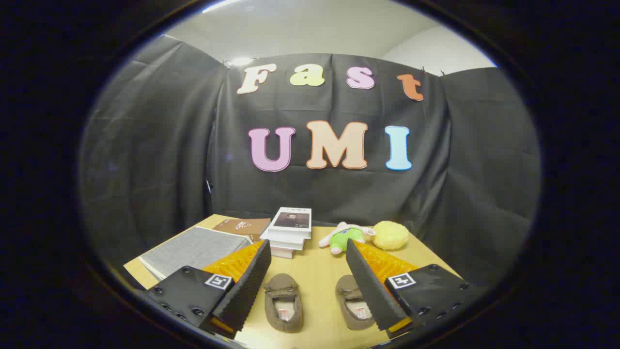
- Find the distance between the spot at (410, 152) and the camera. I need it in cm. Answer in a sentence.
- The spot at (410, 152) is at a depth of 85.9 cm.
- In three-dimensional space, how far apart are the spot at (377, 182) and the spot at (390, 154)? I need it in cm. Answer in a sentence.
- The segment joining the spot at (377, 182) and the spot at (390, 154) has a length of 21.4 cm.
- How far from the camera would you say the spot at (376, 98) is? I need it in cm. Answer in a sentence.
- The distance between the lens and the spot at (376, 98) is 84.9 cm.
